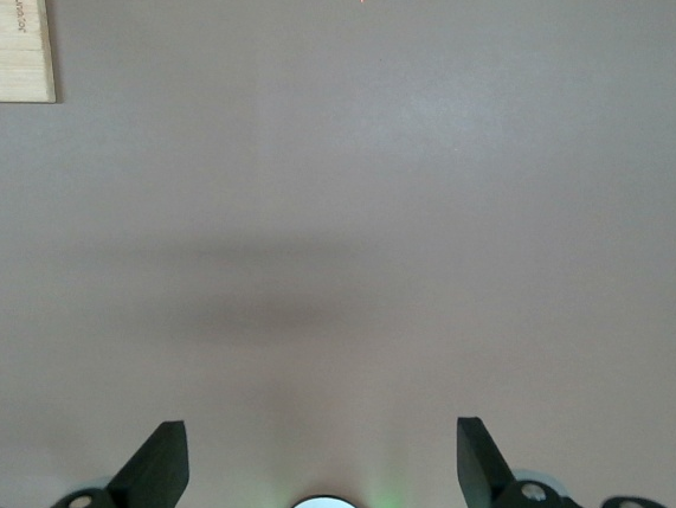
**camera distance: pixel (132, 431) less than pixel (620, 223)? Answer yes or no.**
No.

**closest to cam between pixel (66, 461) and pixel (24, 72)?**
Pixel (24, 72).

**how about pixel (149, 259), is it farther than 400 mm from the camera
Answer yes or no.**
Yes.

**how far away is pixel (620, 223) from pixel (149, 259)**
676 mm.

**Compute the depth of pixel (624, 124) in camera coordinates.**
598 mm.

